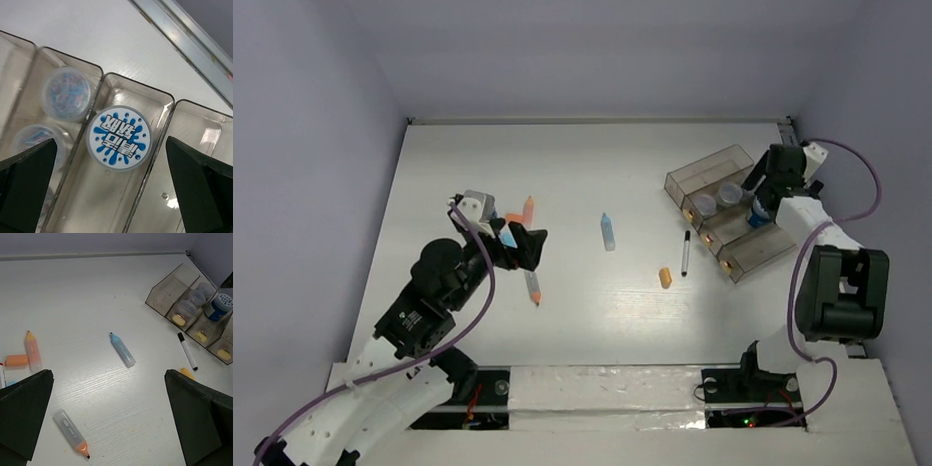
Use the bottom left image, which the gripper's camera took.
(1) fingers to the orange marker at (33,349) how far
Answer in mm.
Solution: 311 mm
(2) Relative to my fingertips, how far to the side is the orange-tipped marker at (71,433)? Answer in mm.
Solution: 76 mm left
